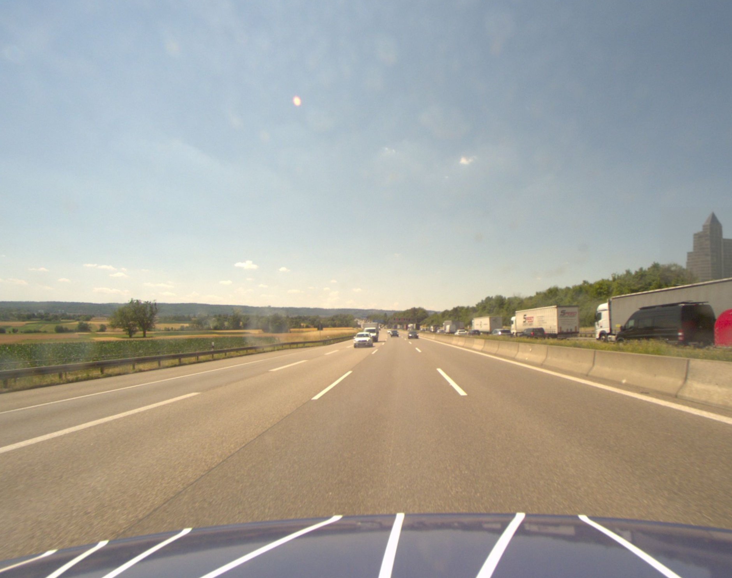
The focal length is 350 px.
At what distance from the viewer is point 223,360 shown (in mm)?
26842

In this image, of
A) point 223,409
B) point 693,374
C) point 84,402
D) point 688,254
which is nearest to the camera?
point 693,374

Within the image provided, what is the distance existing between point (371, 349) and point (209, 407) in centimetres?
2435

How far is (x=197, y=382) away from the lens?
1410 centimetres

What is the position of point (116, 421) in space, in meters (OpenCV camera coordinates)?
(-5.23, 2.86, 7.80)

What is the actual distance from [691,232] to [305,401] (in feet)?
102

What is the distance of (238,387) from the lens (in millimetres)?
11840

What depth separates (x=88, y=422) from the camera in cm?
791

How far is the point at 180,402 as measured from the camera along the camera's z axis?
9.76m

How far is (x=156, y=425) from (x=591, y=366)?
11326mm

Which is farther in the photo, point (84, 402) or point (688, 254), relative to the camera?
point (688, 254)

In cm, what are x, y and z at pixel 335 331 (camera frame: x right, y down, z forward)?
(-606, 969, 7799)

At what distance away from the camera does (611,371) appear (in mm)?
8836

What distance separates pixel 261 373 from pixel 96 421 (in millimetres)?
8372

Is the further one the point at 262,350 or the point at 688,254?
the point at 262,350

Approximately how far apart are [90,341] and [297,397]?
1730 inches

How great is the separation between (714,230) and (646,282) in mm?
37010

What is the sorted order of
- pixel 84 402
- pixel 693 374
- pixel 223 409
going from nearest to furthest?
pixel 693 374, pixel 223 409, pixel 84 402

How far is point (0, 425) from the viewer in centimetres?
808

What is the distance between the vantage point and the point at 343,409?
7.64m

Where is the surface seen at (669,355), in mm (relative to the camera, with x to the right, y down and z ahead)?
(8316, 1778, 8736)

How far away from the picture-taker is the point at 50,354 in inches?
1098

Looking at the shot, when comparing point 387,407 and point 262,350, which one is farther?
point 262,350
